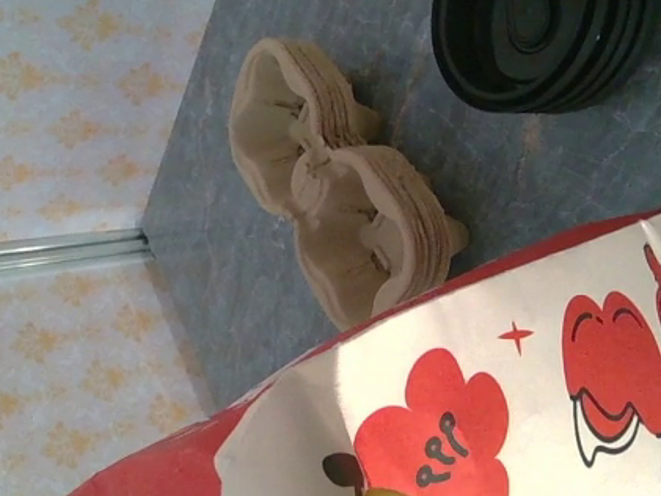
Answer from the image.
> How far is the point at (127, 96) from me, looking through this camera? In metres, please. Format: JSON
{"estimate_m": 0.705}
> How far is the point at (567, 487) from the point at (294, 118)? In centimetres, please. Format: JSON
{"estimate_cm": 37.4}
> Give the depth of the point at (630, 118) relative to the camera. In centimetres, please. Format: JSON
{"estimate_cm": 29.4}
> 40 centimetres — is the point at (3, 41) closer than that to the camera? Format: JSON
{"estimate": false}
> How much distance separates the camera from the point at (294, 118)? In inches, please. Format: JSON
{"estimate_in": 18.5}
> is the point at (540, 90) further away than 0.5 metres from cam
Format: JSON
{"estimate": false}
